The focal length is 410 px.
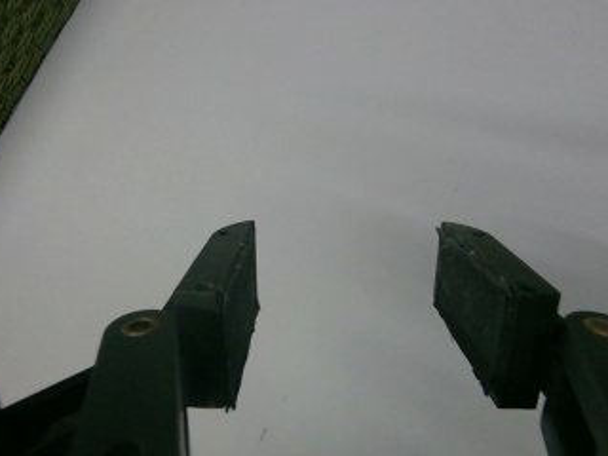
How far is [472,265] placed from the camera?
8.3 centimetres

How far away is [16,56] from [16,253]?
0.581ft

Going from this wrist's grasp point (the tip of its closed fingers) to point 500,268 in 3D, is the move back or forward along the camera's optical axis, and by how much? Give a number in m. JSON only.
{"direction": "back", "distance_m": 0.036}

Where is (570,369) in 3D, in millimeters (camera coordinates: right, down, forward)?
(41, 22, 63)

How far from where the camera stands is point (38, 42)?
14.46 inches

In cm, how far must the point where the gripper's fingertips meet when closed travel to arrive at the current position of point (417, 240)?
8.6

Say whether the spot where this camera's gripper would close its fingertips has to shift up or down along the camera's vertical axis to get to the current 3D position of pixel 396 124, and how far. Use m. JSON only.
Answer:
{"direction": "up", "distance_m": 0.060}

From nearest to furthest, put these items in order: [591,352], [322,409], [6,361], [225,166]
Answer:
[591,352] < [322,409] < [225,166] < [6,361]

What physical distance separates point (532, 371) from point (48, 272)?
306mm

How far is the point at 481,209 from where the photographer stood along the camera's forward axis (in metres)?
0.180

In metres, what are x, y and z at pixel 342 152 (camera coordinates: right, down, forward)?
(0.021, -0.040, 0.219)

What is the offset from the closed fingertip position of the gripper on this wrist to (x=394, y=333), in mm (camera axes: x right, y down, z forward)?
(28, 40, 67)

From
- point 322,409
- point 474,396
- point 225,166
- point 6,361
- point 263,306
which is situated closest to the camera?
point 474,396

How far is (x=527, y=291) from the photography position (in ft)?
0.228

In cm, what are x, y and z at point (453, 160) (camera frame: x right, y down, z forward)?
(7.0, -3.2, 19.2)

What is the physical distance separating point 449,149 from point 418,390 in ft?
0.360

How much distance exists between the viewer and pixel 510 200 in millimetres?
176

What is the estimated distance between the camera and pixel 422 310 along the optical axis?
177mm

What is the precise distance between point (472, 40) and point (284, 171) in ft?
0.388

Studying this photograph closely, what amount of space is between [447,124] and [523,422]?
13.2 centimetres

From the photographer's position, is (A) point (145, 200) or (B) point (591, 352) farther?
(A) point (145, 200)

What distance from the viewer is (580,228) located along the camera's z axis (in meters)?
0.161

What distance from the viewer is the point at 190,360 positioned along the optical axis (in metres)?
0.073

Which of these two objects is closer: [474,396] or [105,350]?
[105,350]

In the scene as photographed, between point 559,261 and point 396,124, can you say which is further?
point 396,124

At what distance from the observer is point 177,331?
2.84 inches

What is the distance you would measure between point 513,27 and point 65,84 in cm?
34.4
